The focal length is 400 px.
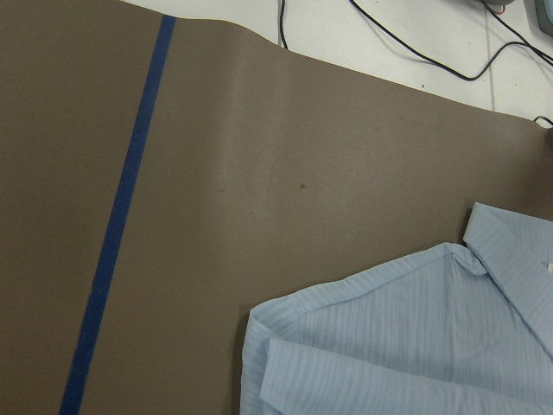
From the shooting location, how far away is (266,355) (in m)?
0.26

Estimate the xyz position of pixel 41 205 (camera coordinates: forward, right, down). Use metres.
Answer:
(0.245, -0.144, -0.003)

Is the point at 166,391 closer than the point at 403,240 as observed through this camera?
Yes

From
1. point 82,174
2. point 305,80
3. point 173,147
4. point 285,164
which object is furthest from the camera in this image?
point 305,80

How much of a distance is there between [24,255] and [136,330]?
78 mm

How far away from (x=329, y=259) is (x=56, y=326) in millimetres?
177

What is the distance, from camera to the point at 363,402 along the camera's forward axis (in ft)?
0.87

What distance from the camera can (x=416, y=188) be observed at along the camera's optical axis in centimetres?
32.9

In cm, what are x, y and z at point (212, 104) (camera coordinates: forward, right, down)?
(29.9, -4.7, -7.9)

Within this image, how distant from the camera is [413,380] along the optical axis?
27.9 cm

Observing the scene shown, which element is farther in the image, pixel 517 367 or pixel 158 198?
pixel 517 367

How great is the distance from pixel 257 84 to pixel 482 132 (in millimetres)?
212

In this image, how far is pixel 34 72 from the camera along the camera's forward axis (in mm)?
268

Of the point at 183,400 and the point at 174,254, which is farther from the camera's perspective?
the point at 174,254

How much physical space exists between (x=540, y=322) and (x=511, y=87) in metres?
0.37

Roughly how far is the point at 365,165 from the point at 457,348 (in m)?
0.15

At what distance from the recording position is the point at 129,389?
0.23 m

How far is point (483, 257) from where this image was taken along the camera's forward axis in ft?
1.07

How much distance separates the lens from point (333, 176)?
1.018 ft

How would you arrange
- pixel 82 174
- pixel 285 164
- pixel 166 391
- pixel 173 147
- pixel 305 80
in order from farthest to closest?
1. pixel 305 80
2. pixel 285 164
3. pixel 173 147
4. pixel 82 174
5. pixel 166 391

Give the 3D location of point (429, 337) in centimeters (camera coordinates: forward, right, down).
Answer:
(29.3, 11.1, 9.3)

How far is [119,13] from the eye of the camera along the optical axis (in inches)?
11.78

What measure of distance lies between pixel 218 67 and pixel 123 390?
0.23 meters
